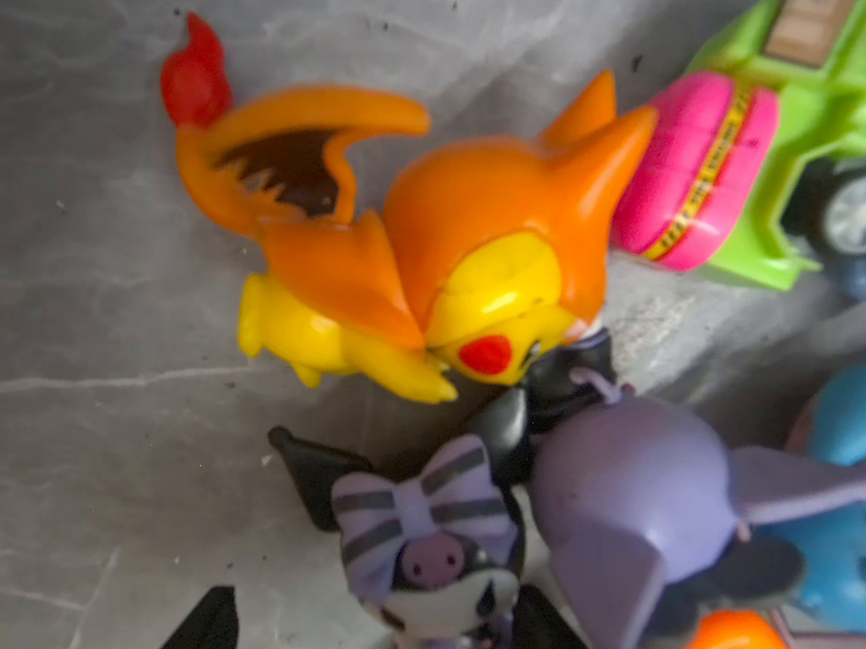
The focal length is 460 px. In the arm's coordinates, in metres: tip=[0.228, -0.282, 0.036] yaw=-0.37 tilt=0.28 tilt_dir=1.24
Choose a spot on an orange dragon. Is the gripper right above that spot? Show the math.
Orange dragon: pixel (443, 236)
Going straight down, the gripper lands at: (376, 610)
Gap right in the picture ≈ 0.010 m
Gap up in the picture ≈ 0.070 m
Picture right, in the arm's axes = (cos(yaw), sin(yaw)) = (cos(-0.37), sin(-0.37)) = (0.932, -0.362)
Picture up, in the arm's axes = (-sin(yaw), cos(yaw)) = (0.362, 0.932)
Move = gap right · picture right + gap up · picture up = 0.010 · (0.932, -0.362) + 0.070 · (0.362, 0.932) = (0.035, 0.062) m
Target = tip + move = (0.228, -0.282) + (0.035, 0.062) = (0.263, -0.220) m
Distance to move = √(0.035² + 0.062²) = 0.071 m
Lined up (within 0.02 m)? 0.071 ≥ 0.02, so no
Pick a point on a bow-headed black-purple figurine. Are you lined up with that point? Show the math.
Bow-headed black-purple figurine: pixel (433, 574)
Going straight down, the gripper lands at: (376, 610)
Gap right in the picture ≈ 0.010 m
Gap up in the picture ≈ 0.018 m
Picture right, in the arm's axes = (cos(yaw), sin(yaw)) = (cos(-0.37), sin(-0.37)) = (0.932, -0.362)
Picture up, in the arm's axes = (-sin(yaw), cos(yaw)) = (0.362, 0.932)
Move = gap right · picture right + gap up · picture up = 0.010 · (0.932, -0.362) + 0.018 · (0.362, 0.932) = (0.016, 0.013) m
Target = tip + move = (0.228, -0.282) + (0.016, 0.013) = (0.244, -0.269) m
Distance to move = √(0.016² + 0.013²) = 0.021 m
Lined up (within 0.02 m)? 0.021 ≥ 0.02, so no
